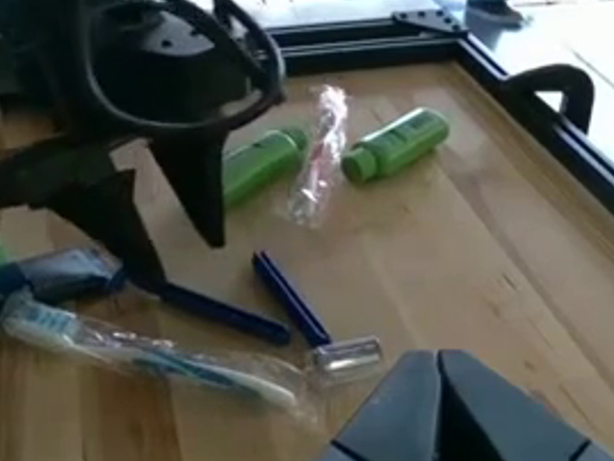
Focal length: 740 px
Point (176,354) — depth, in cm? Approximately 39.5 centimetres
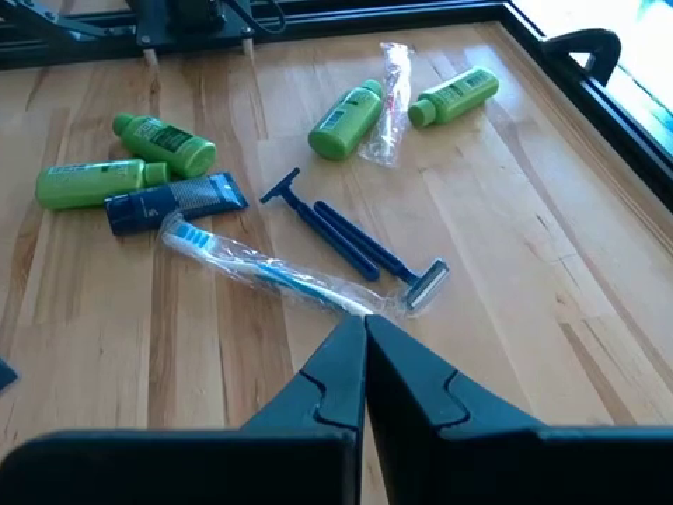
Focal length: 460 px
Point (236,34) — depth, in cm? Approximately 48.5 centimetres
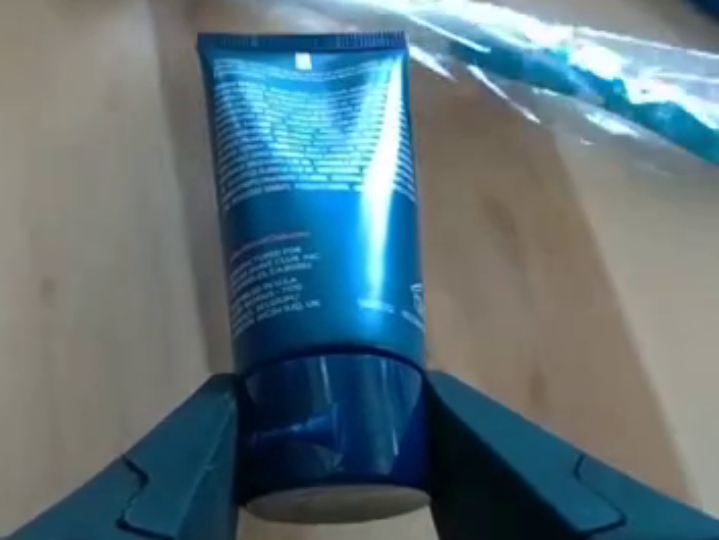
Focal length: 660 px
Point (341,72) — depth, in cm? Approximately 12.7 centimetres
